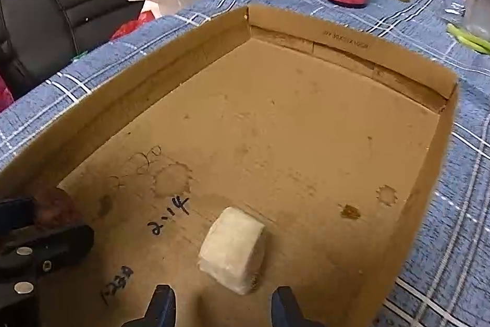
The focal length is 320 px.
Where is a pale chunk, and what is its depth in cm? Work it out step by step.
Position in the image: (234, 250)
Edge pixels: (218, 283), (253, 217)
Apparent span = √((253 − 218)² + (283 − 217)²) = 75 px
Real span ≈ 3.3 cm
Depth = focal length × real span ÷ apparent span = 320 × 3.3 ÷ 75 = 14.1 cm
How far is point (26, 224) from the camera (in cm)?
16.4
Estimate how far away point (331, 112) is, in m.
0.214
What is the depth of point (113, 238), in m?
0.174
